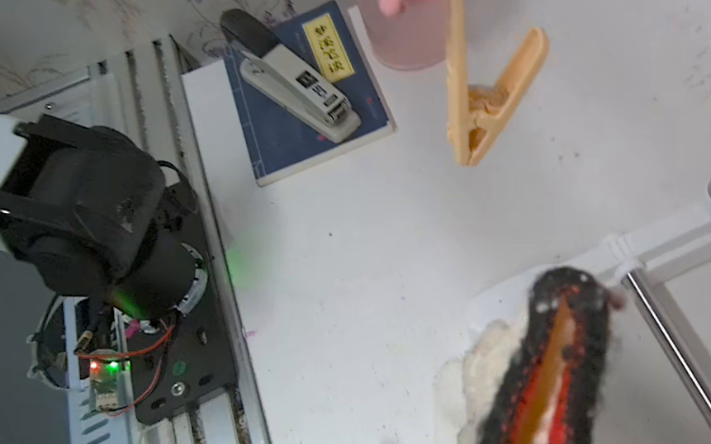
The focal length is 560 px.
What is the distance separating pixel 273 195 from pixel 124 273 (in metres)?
0.154

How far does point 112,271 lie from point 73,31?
37.7cm

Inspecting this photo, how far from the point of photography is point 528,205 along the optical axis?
445 mm

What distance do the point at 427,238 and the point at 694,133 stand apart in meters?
0.248

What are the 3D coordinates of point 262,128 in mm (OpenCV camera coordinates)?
(-77, -79, 568)

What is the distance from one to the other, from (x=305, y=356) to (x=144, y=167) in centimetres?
16.0

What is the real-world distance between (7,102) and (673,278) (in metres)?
0.692

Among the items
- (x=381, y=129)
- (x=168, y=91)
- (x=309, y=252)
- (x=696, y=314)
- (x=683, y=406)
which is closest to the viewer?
(x=683, y=406)

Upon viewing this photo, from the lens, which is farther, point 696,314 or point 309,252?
point 309,252

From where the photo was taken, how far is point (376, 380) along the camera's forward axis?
405 mm

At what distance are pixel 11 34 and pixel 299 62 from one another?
12.47 inches

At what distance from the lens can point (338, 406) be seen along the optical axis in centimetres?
40.4

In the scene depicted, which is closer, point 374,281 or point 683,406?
point 683,406

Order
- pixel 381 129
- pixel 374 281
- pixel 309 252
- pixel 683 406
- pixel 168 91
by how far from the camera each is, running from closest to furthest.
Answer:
pixel 683 406
pixel 374 281
pixel 309 252
pixel 381 129
pixel 168 91

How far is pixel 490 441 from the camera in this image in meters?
0.091

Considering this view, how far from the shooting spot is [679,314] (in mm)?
357

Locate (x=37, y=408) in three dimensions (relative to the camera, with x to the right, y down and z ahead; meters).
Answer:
(-0.225, 0.133, 0.479)

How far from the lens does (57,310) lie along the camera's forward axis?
524 millimetres

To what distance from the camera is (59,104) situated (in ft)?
2.241

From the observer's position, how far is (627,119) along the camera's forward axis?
1.517 feet

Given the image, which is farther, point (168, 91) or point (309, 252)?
point (168, 91)

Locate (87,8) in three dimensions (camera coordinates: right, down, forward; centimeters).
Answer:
(-25.5, -19.8, 67.1)

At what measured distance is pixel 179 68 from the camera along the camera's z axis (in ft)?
2.235
